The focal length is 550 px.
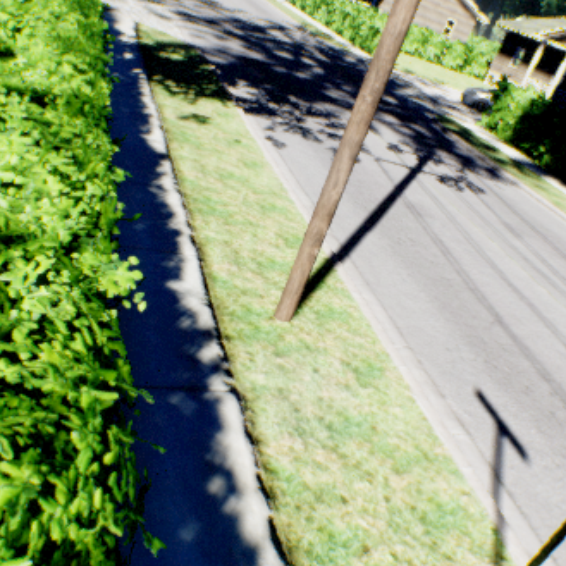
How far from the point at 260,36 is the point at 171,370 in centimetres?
2284

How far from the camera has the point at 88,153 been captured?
335cm

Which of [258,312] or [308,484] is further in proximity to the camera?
[258,312]

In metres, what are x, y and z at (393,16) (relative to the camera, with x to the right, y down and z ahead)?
(0.93, -2.25, 4.50)

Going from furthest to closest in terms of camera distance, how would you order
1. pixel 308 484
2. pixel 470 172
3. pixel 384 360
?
pixel 470 172 → pixel 384 360 → pixel 308 484

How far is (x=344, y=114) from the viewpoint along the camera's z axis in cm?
1661

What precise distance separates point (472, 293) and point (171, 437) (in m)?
5.84

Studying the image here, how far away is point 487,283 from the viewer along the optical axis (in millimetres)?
9120

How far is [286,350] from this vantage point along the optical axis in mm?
5685

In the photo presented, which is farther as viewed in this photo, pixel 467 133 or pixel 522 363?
pixel 467 133

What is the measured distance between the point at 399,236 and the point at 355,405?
497cm

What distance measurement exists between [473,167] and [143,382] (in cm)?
1424

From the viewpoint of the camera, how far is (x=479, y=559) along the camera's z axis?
424cm

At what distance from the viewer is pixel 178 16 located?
21.6 meters

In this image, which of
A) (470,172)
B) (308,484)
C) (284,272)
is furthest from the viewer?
(470,172)

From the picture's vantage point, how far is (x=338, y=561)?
152 inches

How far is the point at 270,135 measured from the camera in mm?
12303

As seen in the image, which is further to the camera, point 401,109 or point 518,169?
point 401,109

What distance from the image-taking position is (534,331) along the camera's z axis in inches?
321

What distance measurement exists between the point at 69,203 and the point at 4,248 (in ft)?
2.48

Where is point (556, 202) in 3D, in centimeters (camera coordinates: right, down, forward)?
(800, -239, 1556)

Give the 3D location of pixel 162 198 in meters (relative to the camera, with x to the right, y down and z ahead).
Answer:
(-1.65, -1.19, 7.69)

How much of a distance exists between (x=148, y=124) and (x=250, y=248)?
13.6 feet
